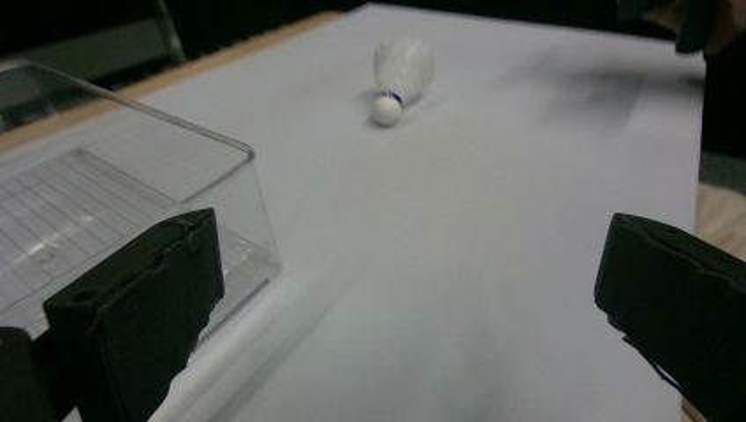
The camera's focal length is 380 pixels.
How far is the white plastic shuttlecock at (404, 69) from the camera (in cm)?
35.8
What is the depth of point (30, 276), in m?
0.222
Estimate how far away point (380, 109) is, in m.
0.333
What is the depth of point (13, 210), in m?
0.268
